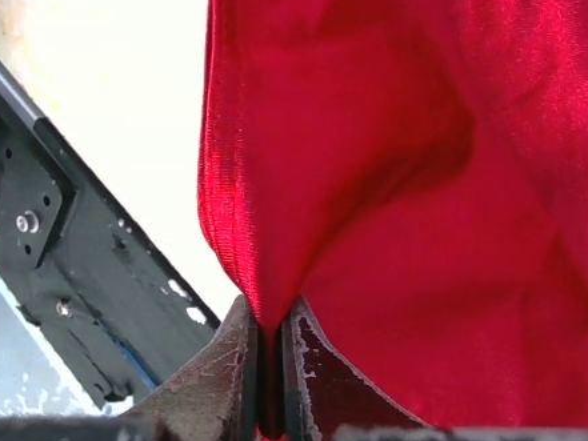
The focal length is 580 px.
- For this image, is the camera closer to point [100, 145] or not, when compared with point [68, 393]?
- yes
- For this image, is the camera closer to point [192, 237] or not, when compared with point [42, 295]?
- yes
- For this image, is the camera closer to point [178, 161] or not, when compared with point [500, 385]?
- no
- please estimate depth for point [479, 219]
Roughly is fine.
- approximately 18 cm
- Please compute the straight-line distance between point [479, 219] and point [500, 385]. Roughly is fine.
- approximately 5 cm
